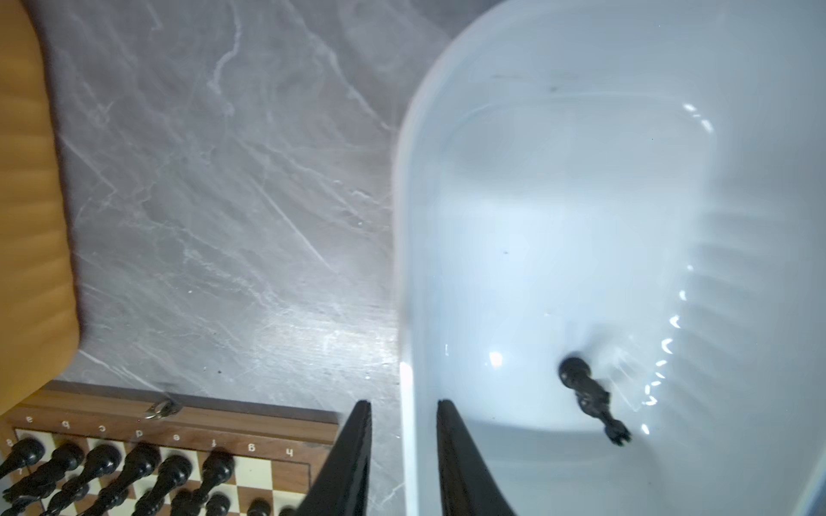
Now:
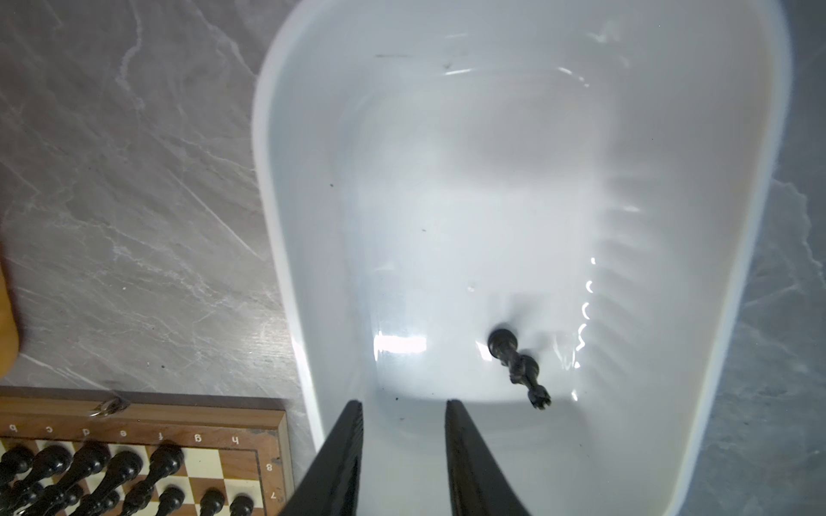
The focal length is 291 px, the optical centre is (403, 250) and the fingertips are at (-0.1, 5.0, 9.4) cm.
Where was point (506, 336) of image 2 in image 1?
[581, 367]
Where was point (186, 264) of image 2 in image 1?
[256, 271]
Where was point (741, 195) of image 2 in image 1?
out of view
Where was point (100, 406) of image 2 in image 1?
[153, 407]
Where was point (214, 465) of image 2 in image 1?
[264, 475]
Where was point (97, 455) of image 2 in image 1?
[147, 457]
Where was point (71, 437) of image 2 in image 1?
[122, 437]
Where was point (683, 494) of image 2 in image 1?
out of view
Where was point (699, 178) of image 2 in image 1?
out of view
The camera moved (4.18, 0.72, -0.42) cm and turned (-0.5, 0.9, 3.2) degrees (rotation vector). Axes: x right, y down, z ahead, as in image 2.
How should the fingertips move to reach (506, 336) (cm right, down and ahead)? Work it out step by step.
Match in image 1: (581, 367)
Lens distortion: small
Without the rotation = (581, 367) rotated by (0.5, -0.9, -3.2) degrees = (580, 353)
Disparity in x = 580 − 506 = 74 px
Pixels from centre = 580 − 403 = 177 px
Depth = (focal length × move right − pixels from centre × move ahead) / disparity = (291 × 4.18 − 177 × (-0.42)) / 74 = (1216.38 − (-74.34)) / 74 = 1290.72 / 74 = 17.4 cm
Right of the camera ≈ 6.1 cm
Down from the camera ≈ 4.8 cm
Offset = (right, down, depth) − fingertips = (6.1, 4.8, 17.4) − (-0.1, 5.0, 9.4) = (6.2, -0.2, 8.0) cm
Is that point where the fingertips would close? no
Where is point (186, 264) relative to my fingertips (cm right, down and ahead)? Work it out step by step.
Match in image 1: (256, 271)
Lens distortion: small
Without the rotation = (256, 271) rotated by (0.5, -0.9, -3.2) degrees = (252, 277)
Disparity in x = 252 − 186 = 66 px
Pixels from centre = 252 − 403 = -151 px
Depth = (focal length × move right − pixels from centre × move ahead) / disparity = (291 × 4.18 − (-151) × (-0.42)) / 66 = (1216.38 − 63.42) / 66 = 1152.96 / 66 = 17.5 cm
Right of the camera = (x − centre x) × depth / focal length = (186 − 403) × 17.5 / 291 = -13.0 cm
Down from the camera = (y − centre y) × depth / focal length = (264 − 250) × 17.5 / 291 = 0.8 cm
Offset = (right, down, depth) − fingertips = (-13.0, 0.8, 17.5) − (-0.1, 5.0, 9.4) = (-12.9, -4.2, 8.1) cm
Is that point where the fingertips would close? no
